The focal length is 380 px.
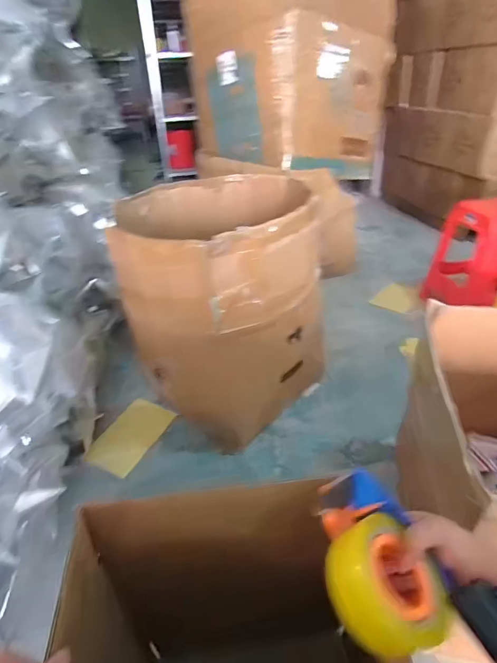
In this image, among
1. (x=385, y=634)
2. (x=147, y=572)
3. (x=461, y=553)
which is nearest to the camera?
(x=385, y=634)

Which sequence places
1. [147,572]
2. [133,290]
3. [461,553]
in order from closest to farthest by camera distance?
1. [461,553]
2. [147,572]
3. [133,290]

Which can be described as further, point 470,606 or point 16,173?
point 16,173

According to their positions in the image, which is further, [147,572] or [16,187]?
[16,187]

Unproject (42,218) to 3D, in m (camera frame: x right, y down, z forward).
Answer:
(-0.604, -0.331, 1.104)

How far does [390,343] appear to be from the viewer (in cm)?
157.8

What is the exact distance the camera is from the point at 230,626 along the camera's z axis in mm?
701

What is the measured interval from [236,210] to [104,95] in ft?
4.698

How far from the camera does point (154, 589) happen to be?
0.651 meters

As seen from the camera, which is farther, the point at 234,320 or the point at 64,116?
the point at 64,116

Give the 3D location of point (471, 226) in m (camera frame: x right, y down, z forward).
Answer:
(0.947, -0.446, 1.593)

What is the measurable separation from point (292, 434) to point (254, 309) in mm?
493

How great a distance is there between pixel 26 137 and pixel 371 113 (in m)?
1.584

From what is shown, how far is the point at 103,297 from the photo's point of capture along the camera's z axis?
5.366ft

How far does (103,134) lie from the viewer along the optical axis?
2.288 m

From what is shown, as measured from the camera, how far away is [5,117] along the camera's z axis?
3.892ft

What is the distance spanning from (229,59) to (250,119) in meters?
0.246

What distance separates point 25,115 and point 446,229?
6.006 ft

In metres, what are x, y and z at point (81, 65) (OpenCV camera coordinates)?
(-0.912, -1.451, 2.052)

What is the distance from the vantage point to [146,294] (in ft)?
3.048

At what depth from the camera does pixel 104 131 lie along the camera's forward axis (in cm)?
228.3

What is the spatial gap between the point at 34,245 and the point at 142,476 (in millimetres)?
749

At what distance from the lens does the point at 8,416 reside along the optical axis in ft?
2.153
